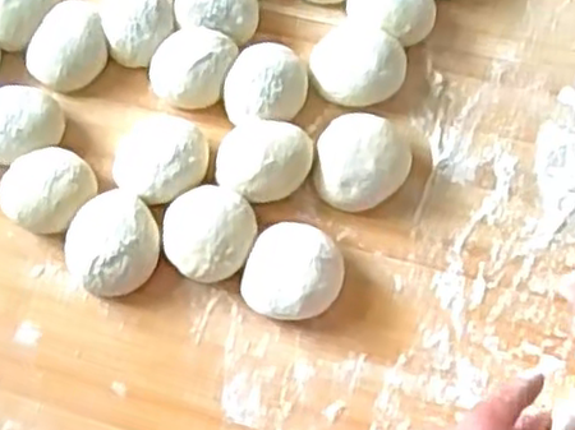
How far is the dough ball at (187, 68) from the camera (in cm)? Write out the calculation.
Endpoints: (151, 59), (235, 59)
True size ≈ 5.2 cm
Size in pixels = 235 - 151 = 84 px
Focal length ≈ 850 px
Depth = focal length · true size / size in pixels = 850 · 5.2 / 84 = 52.6 cm
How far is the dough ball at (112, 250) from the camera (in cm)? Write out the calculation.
Endpoints: (113, 188), (113, 297)
True size ≈ 6.1 cm
Size in pixels = 297 - 188 = 109 px
Depth = focal length · true size / size in pixels = 850 · 6.1 / 109 = 47.6 cm
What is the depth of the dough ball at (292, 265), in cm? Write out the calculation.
Endpoints: (242, 275), (344, 275)
True size ≈ 5.6 cm
Size in pixels = 344 - 242 = 102 px
Depth = focal length · true size / size in pixels = 850 · 5.6 / 102 = 46.7 cm
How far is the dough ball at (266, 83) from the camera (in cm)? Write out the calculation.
Endpoints: (223, 83), (308, 83)
True size ≈ 5.1 cm
Size in pixels = 308 - 223 = 85 px
Depth = focal length · true size / size in pixels = 850 · 5.1 / 85 = 51.0 cm
